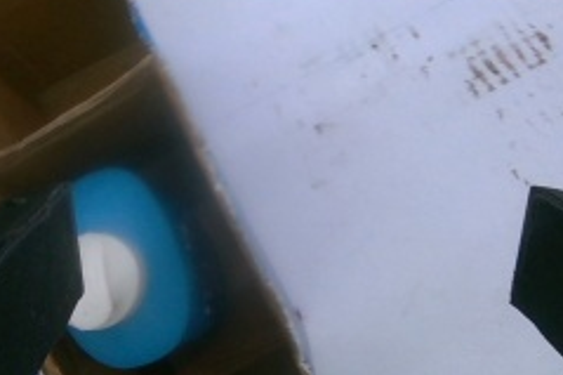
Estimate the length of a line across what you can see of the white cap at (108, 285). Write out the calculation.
True size ≈ 3.0 cm
Endpoints: (105, 329), (113, 237)
Size in pixels = √((113 − 105)² + (329 − 237)²) = 92 px
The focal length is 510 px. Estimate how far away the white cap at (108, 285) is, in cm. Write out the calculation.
Distance from the camera = focal length × true size ÷ size in pixels = 510 × 3.0 ÷ 92 = 16.6 cm
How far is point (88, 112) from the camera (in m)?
0.219
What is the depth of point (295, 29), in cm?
38.6
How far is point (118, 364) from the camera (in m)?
0.198
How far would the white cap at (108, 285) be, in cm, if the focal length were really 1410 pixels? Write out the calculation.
Distance from the camera = focal length × true size ÷ size in pixels = 1410 × 3.0 ÷ 92 = 46.0 cm
